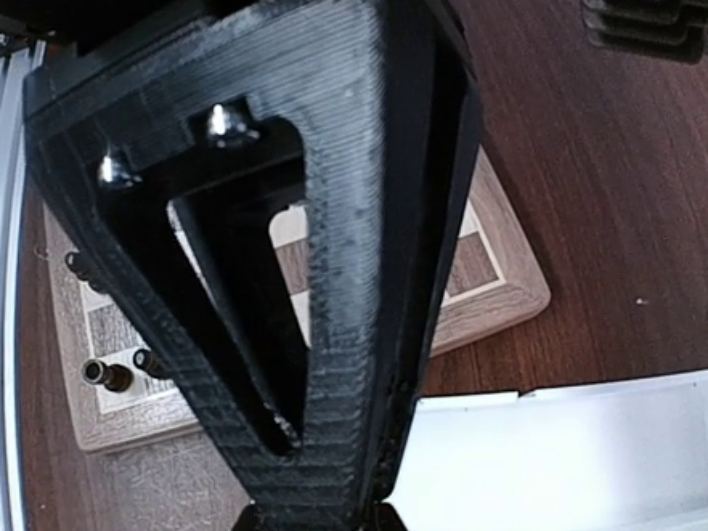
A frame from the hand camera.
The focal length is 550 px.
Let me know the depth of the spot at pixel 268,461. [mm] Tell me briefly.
Roughly 79 millimeters from the viewpoint.

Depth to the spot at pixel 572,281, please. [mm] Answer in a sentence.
Its depth is about 316 millimeters.

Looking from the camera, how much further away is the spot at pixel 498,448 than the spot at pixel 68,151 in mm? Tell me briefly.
Roughly 214 millimeters.

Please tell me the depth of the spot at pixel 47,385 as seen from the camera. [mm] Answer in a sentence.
The camera is 318 millimeters from the spot at pixel 47,385.

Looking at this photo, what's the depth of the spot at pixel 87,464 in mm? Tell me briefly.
Close to 300 millimeters.

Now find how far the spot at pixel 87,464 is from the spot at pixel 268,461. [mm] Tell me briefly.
Just about 286 millimeters.

